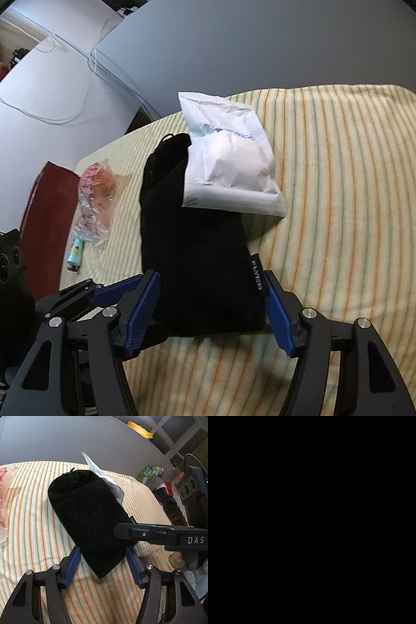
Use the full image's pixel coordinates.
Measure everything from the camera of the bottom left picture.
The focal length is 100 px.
- Quick one: the green tissue box at (145, 475) or the striped blanket at (25, 520), which is farther out from the camera?
- the green tissue box
- From this vantage point, how far off is the black drawstring pouch at (88, 515)? (Unit: cm)
- roughly 13.1 centimetres
- Judging by the image, how wide do you think the black drawstring pouch at (88, 515) is? (Unit: cm)
- roughly 8.7 centimetres
